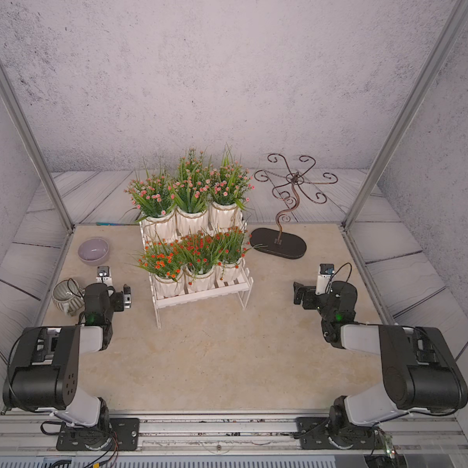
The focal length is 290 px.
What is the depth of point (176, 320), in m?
0.959
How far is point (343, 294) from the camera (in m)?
0.718
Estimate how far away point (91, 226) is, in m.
1.250
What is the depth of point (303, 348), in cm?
89.4
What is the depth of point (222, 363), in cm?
86.9
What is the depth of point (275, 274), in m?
1.070
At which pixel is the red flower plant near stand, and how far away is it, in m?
(198, 253), 0.766 m
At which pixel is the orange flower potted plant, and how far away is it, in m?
(163, 259), 0.758 m
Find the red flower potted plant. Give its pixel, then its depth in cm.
(229, 265), 83.2 cm
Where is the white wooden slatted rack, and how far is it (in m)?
(240, 288), 0.880 m
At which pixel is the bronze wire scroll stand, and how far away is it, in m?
(270, 242), 1.141 m
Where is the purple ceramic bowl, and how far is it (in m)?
(93, 252), 1.116 m
